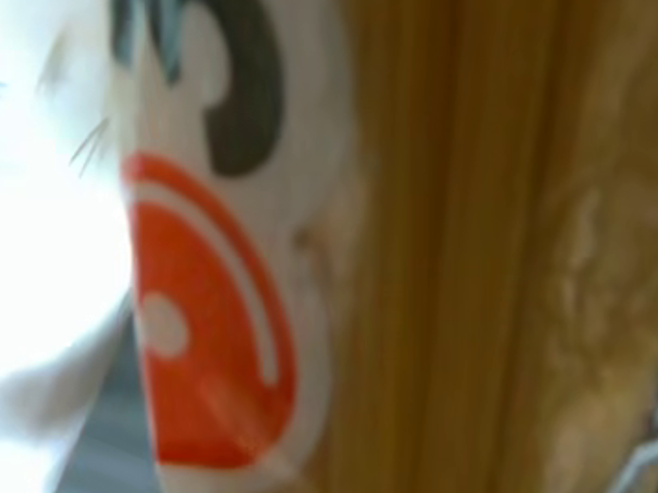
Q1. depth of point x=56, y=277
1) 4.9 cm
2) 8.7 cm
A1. 2) 8.7 cm

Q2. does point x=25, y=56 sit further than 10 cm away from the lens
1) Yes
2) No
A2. 2) No

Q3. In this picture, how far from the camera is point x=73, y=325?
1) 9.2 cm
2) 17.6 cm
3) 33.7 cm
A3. 1) 9.2 cm

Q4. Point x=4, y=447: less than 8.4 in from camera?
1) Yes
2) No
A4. 1) Yes

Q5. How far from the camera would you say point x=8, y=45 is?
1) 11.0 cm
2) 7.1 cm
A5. 2) 7.1 cm

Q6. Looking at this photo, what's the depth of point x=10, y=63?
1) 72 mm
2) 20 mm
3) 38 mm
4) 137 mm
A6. 1) 72 mm

